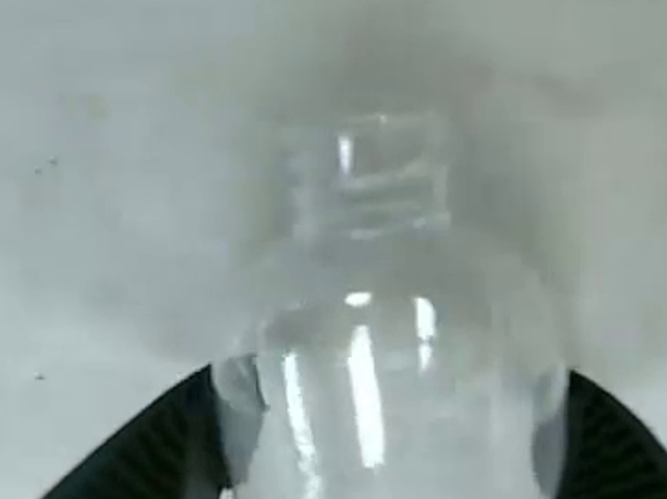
> Checking: how far is point (74,387) from point (308,45)? Report lengths in m.
0.07 m
> In this picture, how far from the camera is point (535,319)? Report lengths in m.
0.13 m
> Compute the depth of point (308,45) in camera coordinates. Report lengths in m.
0.11 m
> What's the camera's distance to point (163,148)? Report lengths in m.
0.12 m
> Checking: how far is point (109,242) from my camera right now? Report lengths in m.
0.12 m
> What's the camera's distance to point (234,426)? Report lengths in m.
0.13 m
